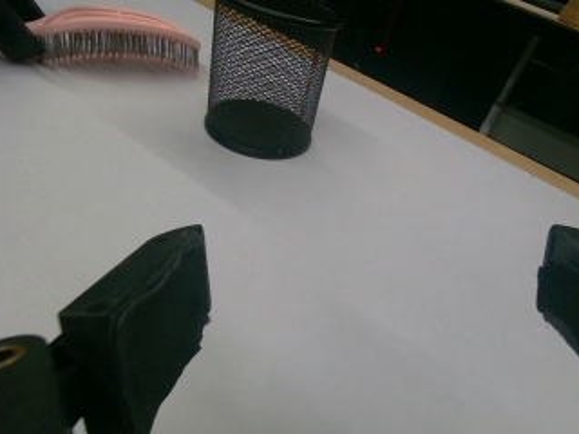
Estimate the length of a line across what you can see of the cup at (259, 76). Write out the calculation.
True span ≈ 7.6 cm
Edges: (210, 72), (322, 82)
Span in pixels = √((322 - 210)² + (82 - 72)²) = 112 px
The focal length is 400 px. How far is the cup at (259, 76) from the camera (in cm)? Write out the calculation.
Distance from the camera = focal length · true span / span in pixels = 400 · 7.6 / 112 = 27.1 cm
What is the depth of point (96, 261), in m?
0.18
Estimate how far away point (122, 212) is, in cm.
20.8
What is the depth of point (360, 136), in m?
0.36
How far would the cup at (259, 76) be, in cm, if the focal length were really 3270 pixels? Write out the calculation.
Distance from the camera = focal length · true span / span in pixels = 3270 · 7.6 / 112 = 221.9 cm
